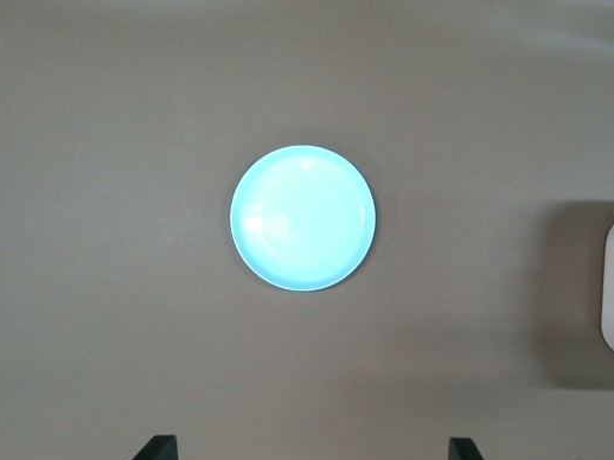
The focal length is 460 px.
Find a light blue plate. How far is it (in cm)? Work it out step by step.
Location: (302, 212)
Endpoints: (230, 218), (375, 218)
Span in the image = 375 - 230 = 145 px
Real span ≈ 18.6 cm
Distance = focal length * real span / span in the image = 460 * 18.6 / 145 = 59.0 cm
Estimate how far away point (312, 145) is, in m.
0.601
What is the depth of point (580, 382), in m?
0.632
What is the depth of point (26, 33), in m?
0.582
